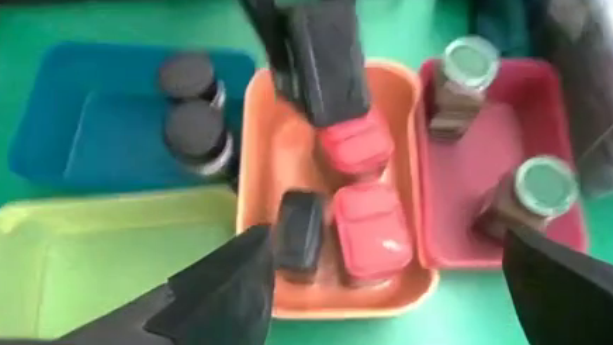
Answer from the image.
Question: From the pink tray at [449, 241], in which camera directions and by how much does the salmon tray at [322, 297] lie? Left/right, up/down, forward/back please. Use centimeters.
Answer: left: 11.1 cm, down: 3.1 cm, back: 6.9 cm

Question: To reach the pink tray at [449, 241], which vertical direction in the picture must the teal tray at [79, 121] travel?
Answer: down

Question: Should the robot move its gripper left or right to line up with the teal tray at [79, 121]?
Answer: left

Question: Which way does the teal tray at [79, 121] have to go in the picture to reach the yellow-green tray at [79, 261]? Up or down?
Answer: down

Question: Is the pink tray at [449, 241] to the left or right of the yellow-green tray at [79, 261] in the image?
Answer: right

